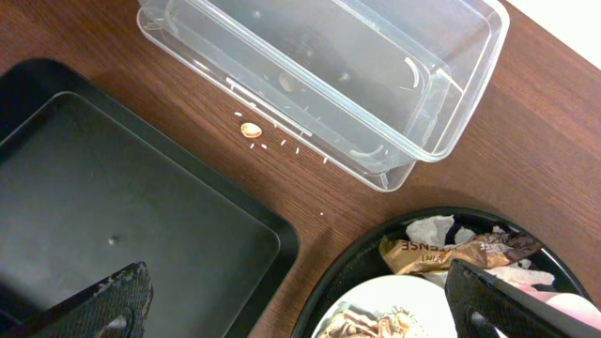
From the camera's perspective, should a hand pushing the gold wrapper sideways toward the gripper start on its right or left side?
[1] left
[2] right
[2]

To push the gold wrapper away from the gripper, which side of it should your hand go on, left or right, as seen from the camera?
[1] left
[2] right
[1]

